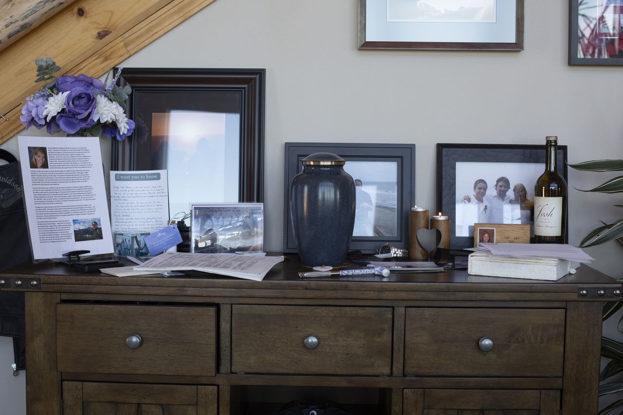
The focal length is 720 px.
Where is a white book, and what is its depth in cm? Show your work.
Location: (520, 267)
Edge pixels: (467, 264), (576, 268)
Size in pixels = √((576 − 467)² + (268 − 264)²) = 109 px
Real size ≈ 23.6 cm
Distance = focal length × real size / size in pixels = 720 × 23.6 / 109 = 155.9 cm
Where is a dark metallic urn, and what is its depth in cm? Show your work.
Location: (322, 210)
Edge pixels: (322, 153), (322, 264)
Size in pixels = 264 − 153 = 111 px
Real size ≈ 25.6 cm
Distance = focal length × real size / size in pixels = 720 × 25.6 / 111 = 166.1 cm
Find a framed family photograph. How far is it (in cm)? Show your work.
Location: (196, 133)
Edge pixels: (119, 82), (262, 173)
Size in pixels = √((262 − 119)² + (173 − 82)²) = 169 px
Real size ≈ 44.8 cm
Distance = focal length × real size / size in pixels = 720 × 44.8 / 169 = 190.9 cm
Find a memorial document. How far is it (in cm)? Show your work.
Location: (64, 195)
Edge pixels: (52, 137), (76, 249)
Size in pixels = √((76 − 52)² + (249 − 137)²) = 115 px
Real size ≈ 27.2 cm
Distance = focal length × real size / size in pixels = 720 × 27.2 / 115 = 170.3 cm
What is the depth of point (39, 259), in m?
1.68
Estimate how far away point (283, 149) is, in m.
1.92
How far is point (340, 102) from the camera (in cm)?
190.7
